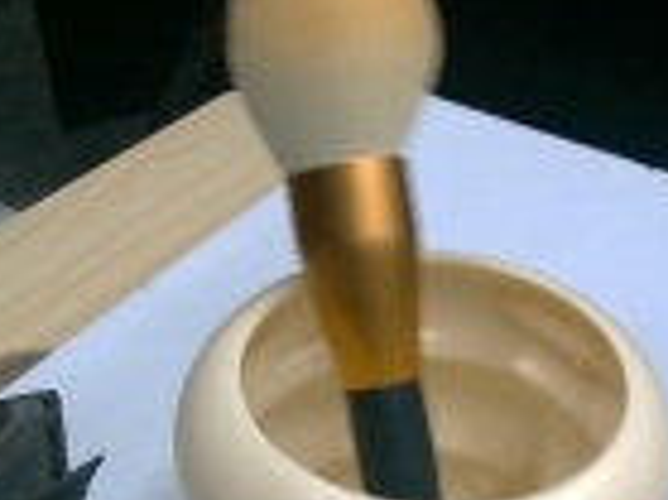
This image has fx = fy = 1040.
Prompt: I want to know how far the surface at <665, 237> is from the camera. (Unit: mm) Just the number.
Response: 426

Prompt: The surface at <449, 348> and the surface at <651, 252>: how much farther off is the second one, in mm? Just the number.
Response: 178

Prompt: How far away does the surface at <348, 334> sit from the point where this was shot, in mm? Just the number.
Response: 202

